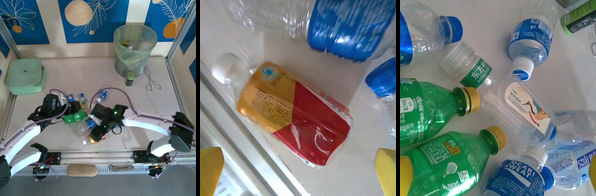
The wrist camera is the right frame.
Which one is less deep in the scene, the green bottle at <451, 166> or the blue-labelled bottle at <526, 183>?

The green bottle

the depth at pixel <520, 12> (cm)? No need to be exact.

34 centimeters

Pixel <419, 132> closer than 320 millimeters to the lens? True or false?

True

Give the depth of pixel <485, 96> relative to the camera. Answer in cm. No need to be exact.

20 centimeters

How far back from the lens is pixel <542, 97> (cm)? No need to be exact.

33 centimeters

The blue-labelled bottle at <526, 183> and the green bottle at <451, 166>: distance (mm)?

90 millimeters

